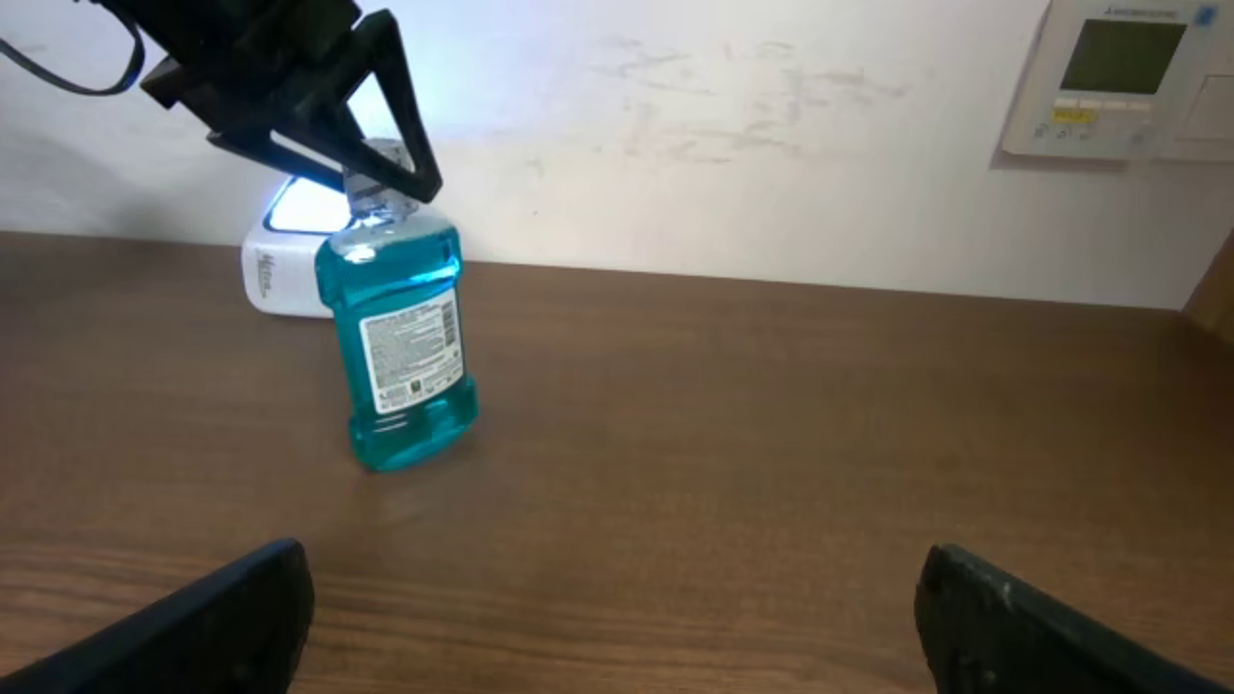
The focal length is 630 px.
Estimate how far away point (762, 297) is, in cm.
59.7
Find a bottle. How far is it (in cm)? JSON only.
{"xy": [392, 259], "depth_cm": 30.3}
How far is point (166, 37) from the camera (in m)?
0.229
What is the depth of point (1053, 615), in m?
0.069
